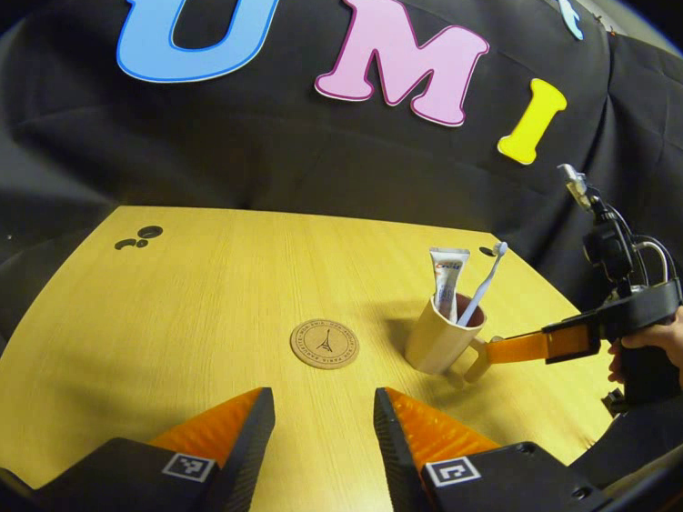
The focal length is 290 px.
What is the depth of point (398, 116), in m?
0.540
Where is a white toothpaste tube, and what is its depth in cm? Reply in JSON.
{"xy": [450, 258], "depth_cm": 32.9}
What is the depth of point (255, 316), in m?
0.395
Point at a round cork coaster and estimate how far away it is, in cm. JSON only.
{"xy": [325, 345], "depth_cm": 37.3}
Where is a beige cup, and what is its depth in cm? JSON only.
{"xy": [437, 340], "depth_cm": 33.3}
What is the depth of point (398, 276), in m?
0.554
